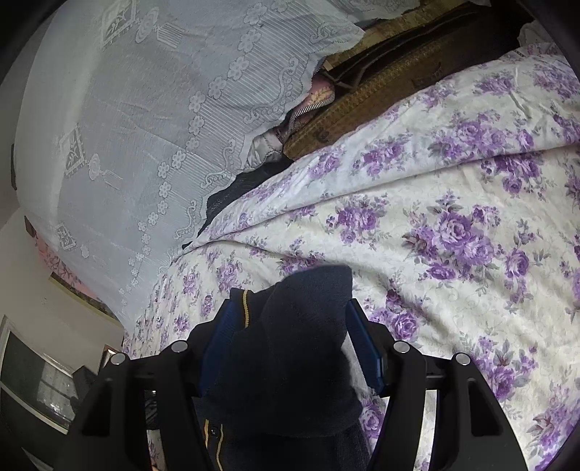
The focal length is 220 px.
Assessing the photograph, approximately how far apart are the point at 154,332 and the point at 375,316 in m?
0.573

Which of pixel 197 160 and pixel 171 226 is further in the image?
pixel 171 226

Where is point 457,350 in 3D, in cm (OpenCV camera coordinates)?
(9.6, 5.9, 9.1)

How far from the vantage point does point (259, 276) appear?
0.921 feet

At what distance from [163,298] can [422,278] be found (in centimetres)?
61.4

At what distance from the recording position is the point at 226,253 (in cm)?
37.4

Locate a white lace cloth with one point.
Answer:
[145, 126]

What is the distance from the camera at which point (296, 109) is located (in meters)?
0.390

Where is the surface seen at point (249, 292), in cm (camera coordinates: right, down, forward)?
(-5.0, 5.4, 25.7)

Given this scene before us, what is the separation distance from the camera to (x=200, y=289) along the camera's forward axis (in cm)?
40.6

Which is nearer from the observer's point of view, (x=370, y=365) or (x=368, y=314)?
(x=370, y=365)

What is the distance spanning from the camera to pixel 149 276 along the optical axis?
0.763 meters

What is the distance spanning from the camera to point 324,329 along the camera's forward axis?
0.151 meters

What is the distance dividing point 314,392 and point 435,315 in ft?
0.308

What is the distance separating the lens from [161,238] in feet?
2.161

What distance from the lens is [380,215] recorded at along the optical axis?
0.177 m

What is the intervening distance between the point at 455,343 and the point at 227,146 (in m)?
0.519

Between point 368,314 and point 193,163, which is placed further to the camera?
point 193,163
